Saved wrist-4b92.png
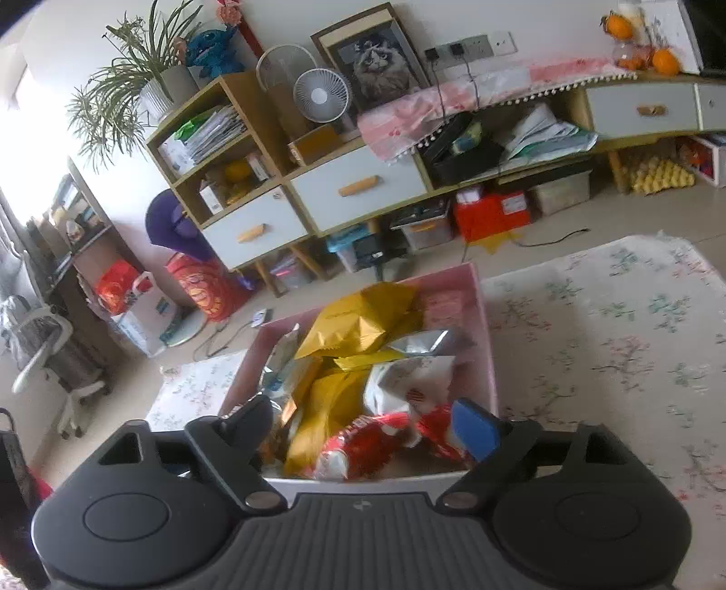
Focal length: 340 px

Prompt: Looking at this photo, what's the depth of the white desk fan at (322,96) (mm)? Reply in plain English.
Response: The depth is 838 mm.

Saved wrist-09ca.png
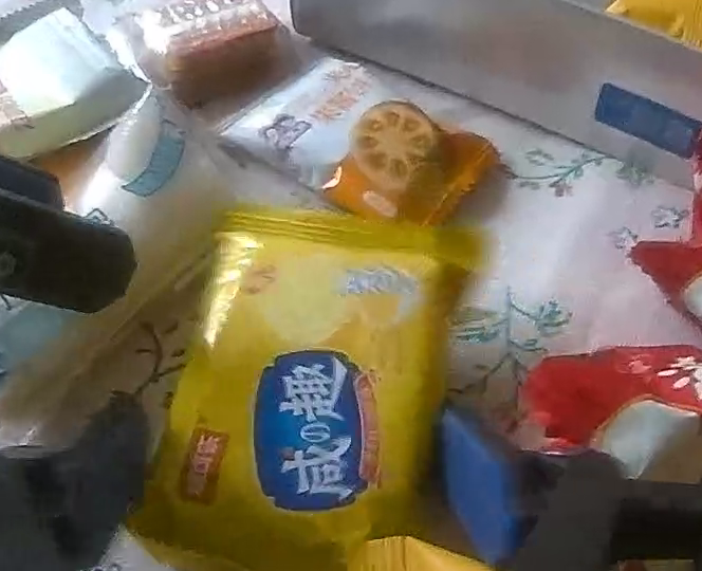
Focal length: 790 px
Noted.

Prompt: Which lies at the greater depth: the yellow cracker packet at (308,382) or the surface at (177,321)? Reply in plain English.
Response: The surface at (177,321) is farther.

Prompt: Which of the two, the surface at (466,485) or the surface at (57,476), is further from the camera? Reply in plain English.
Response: Farther: the surface at (466,485)

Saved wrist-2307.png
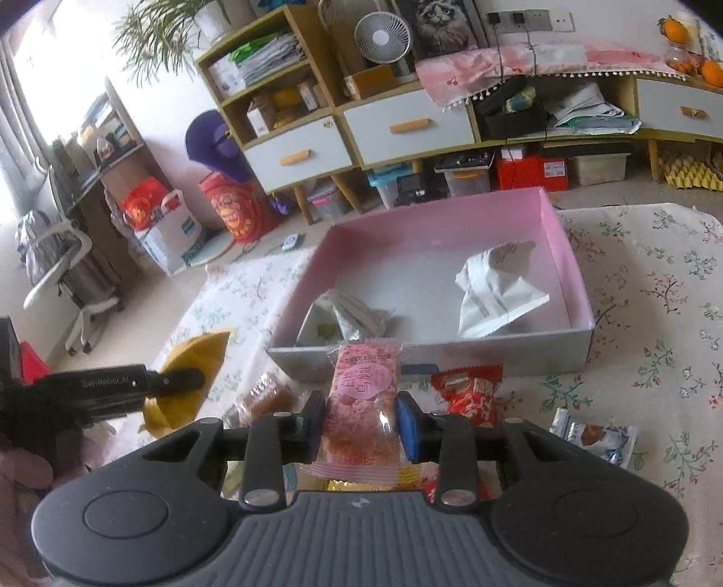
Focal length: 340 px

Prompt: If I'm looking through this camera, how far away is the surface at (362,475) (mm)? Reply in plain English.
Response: Around 119 mm.

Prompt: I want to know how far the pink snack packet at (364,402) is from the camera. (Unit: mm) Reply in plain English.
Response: It's roughly 129 mm from the lens.

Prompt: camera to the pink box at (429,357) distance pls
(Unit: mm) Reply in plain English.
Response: It's roughly 221 mm from the lens.

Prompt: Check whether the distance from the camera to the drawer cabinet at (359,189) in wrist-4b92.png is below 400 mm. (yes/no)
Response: no

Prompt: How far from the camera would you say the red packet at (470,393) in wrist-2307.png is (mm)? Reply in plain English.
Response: Depth: 193 mm.

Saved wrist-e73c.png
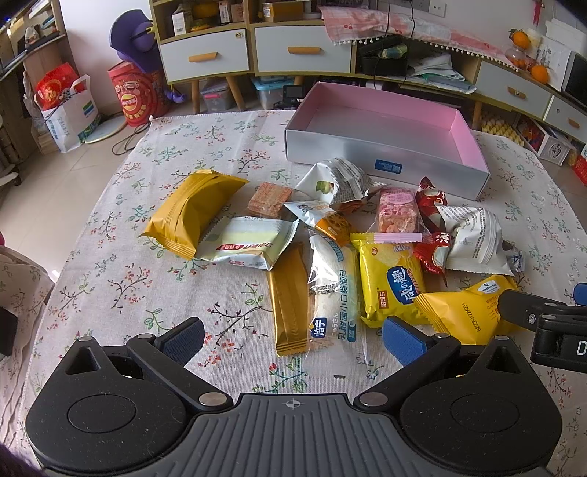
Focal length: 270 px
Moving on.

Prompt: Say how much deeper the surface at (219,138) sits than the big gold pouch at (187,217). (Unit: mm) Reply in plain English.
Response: Around 140 mm deeper.

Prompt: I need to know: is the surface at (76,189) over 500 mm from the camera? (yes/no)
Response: yes

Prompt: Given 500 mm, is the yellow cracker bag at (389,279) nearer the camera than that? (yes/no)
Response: yes

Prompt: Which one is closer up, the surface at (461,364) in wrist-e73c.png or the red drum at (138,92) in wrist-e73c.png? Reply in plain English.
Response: Looks like the surface at (461,364) in wrist-e73c.png.

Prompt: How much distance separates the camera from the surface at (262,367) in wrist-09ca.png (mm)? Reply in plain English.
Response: Estimated at 138 mm.

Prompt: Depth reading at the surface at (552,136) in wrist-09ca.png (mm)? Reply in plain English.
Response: Estimated at 232 mm.

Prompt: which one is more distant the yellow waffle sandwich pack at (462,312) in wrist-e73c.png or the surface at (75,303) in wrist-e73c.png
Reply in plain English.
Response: The surface at (75,303) in wrist-e73c.png, I'd say.

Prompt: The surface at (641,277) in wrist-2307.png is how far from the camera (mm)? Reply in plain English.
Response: About 226 mm from the camera.

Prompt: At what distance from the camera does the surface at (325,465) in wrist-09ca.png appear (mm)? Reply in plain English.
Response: 129 mm from the camera.

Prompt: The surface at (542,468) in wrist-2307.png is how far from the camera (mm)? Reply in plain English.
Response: The surface at (542,468) in wrist-2307.png sits about 61 mm away.

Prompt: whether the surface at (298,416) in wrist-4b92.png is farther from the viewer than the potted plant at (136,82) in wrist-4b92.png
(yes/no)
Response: no

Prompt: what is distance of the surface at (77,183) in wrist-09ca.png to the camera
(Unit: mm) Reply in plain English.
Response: Around 198 mm.

